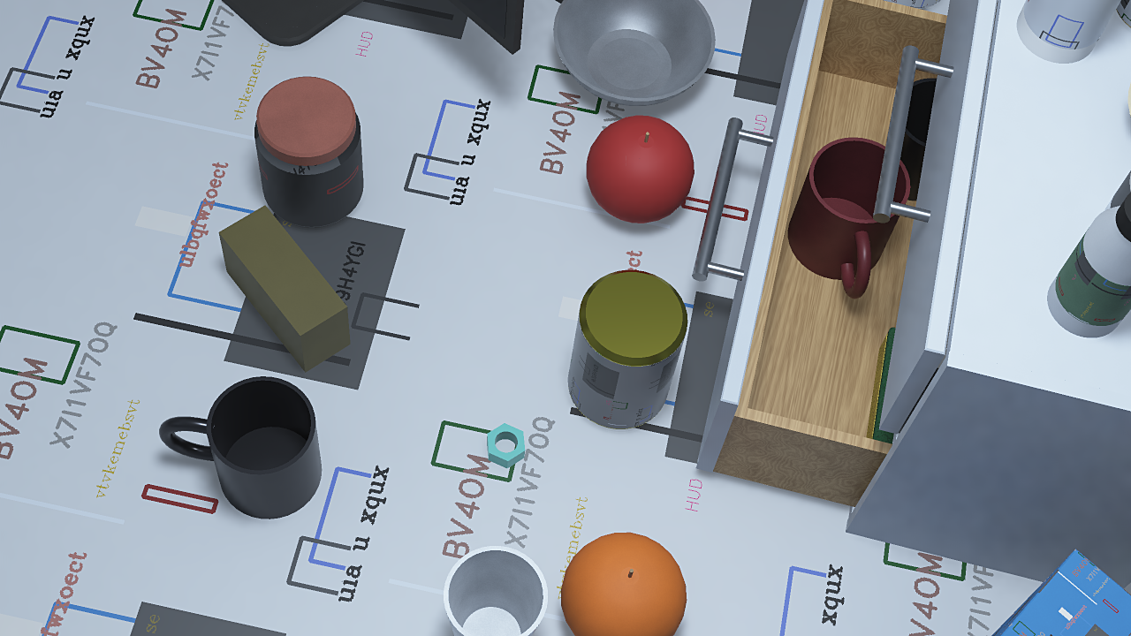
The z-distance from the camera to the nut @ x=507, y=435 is 47.2in.
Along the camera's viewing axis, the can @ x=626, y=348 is 44.2in out.
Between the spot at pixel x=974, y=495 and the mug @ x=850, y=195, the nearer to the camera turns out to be the spot at pixel x=974, y=495.
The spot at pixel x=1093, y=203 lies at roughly 40.2in from the camera.
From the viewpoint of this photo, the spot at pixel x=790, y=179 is 47.5in away.
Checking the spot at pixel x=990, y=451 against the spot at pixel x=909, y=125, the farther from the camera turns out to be the spot at pixel x=909, y=125.
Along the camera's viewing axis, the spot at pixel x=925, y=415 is 40.0in out.
